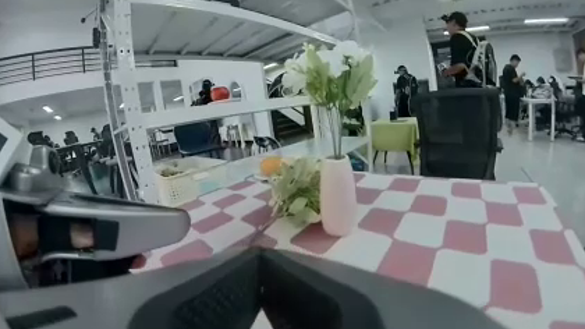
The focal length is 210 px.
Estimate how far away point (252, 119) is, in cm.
436.3
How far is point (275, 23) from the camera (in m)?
0.996
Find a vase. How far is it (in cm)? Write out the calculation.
Position in the image: (339, 197)
Endpoints: (321, 197), (356, 196)
Span in pixels = √((356 - 321)² + (197 - 196)²) = 35 px
Physical span ≈ 5.4 cm
Distance = focal length · physical span / span in pixels = 210 · 5.4 / 35 = 32.4 cm
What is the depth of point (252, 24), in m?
1.015
